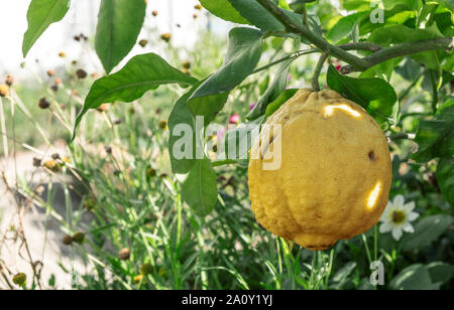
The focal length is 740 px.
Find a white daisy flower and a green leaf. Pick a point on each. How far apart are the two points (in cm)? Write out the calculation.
White daisy flower: at (399, 217), depth ~ 83.9 cm
Green leaf: at (133, 82), depth ~ 47.5 cm
Difference across the image ~ 28.0 cm
Depth difference = 83.9 - 47.5 = 36.4 cm
Distance = sqrt(difference across the image**2 + depth difference**2) = sqrt(28.0**2 + 36.4**2) = 45.9 cm
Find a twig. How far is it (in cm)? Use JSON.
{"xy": [287, 58], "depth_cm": 48.1}
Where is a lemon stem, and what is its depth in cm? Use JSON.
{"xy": [318, 72], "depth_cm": 46.2}
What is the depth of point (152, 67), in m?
0.475
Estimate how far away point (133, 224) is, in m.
0.817
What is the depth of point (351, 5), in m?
0.628
